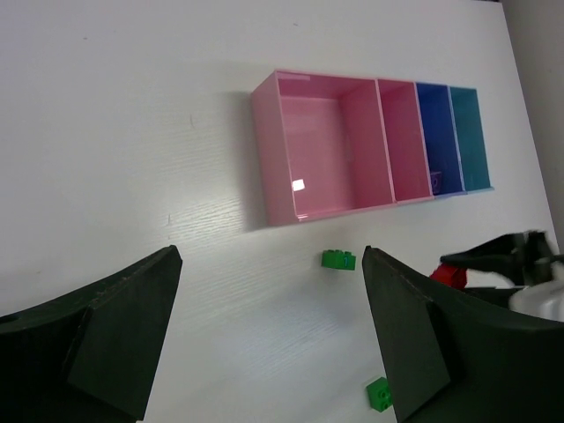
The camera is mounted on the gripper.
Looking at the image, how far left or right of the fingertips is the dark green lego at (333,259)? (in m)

0.070 m right.

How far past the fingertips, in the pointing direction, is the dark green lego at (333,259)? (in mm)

156 mm.

